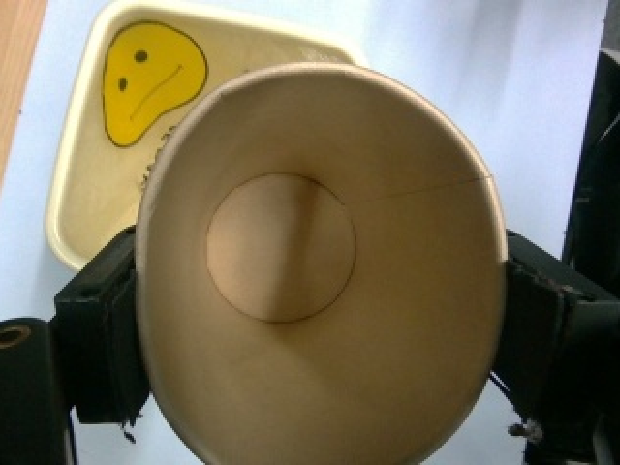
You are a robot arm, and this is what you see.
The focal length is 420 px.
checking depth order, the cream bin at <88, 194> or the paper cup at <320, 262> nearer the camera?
The paper cup.
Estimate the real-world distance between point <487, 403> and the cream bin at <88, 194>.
0.368 m.
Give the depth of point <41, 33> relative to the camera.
0.354 m.
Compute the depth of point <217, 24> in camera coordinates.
0.231 m.
